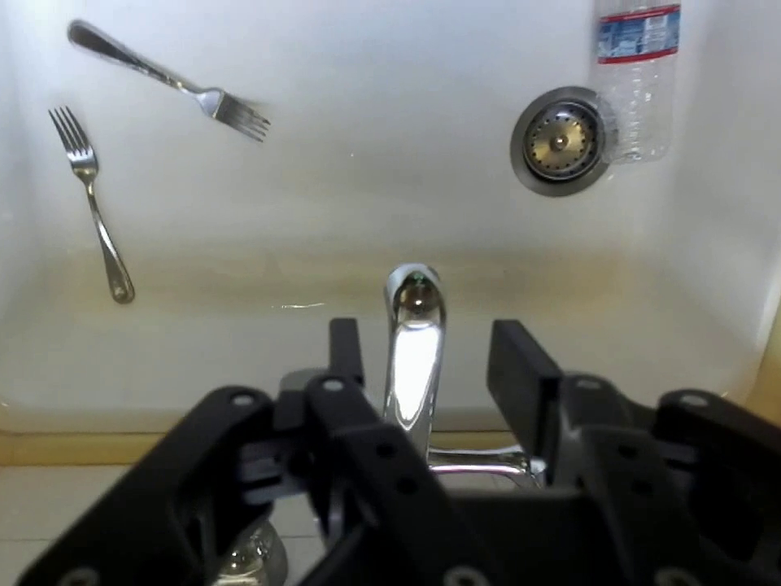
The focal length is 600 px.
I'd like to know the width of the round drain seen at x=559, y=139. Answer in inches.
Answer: Approximately 4 in
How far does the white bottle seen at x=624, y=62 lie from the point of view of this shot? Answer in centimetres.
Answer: Approximately 54 cm
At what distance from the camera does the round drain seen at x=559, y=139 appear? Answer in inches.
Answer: Approximately 24 in
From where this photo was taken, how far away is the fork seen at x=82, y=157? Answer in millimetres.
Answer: Approximately 612 mm
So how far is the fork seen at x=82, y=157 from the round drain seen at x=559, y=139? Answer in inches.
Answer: Approximately 19 in
